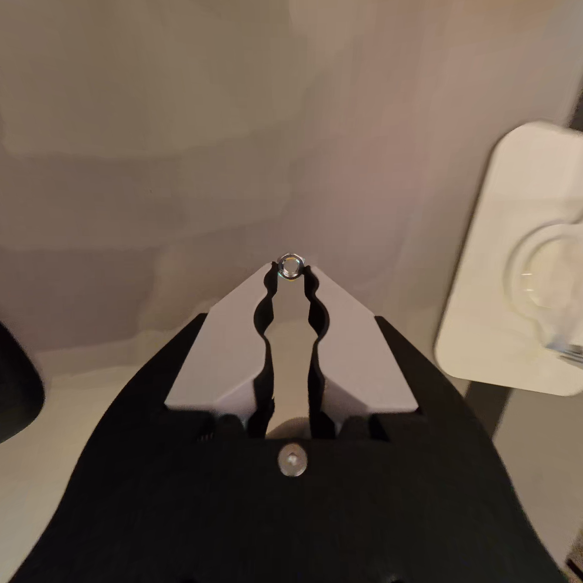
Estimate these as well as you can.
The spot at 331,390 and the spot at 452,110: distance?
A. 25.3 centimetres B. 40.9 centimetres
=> A
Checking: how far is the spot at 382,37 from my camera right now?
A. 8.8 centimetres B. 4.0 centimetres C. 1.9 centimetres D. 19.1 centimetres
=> D
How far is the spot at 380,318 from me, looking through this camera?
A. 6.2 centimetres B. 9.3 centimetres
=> B
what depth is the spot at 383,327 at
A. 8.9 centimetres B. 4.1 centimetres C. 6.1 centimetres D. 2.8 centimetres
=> A
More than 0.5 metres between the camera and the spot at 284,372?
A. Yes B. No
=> B
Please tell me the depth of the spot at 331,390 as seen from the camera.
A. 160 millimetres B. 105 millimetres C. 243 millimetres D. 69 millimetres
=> D
